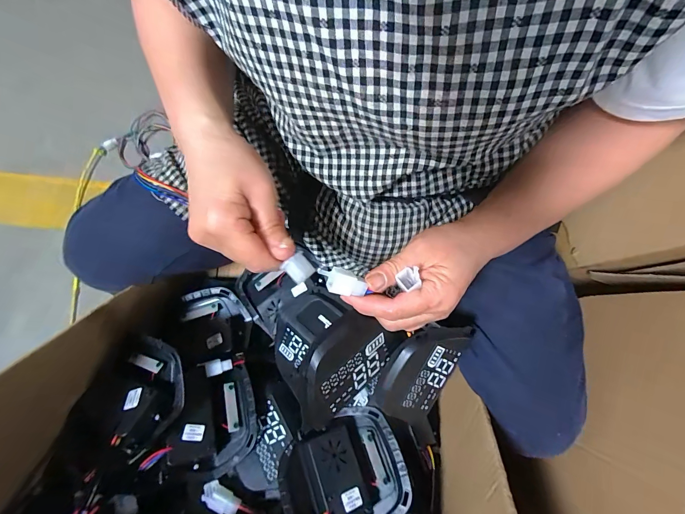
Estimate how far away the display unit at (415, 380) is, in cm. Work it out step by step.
Edge pixels: (443, 326), (391, 416)
True size ≈ 11.3 cm
Apparent size = √((443 - 391)² + (416 - 326)²) = 104 px
Focal length ≈ 320 px
Distance = focal length · true size / apparent size = 320 · 11.3 / 104 = 34.8 cm
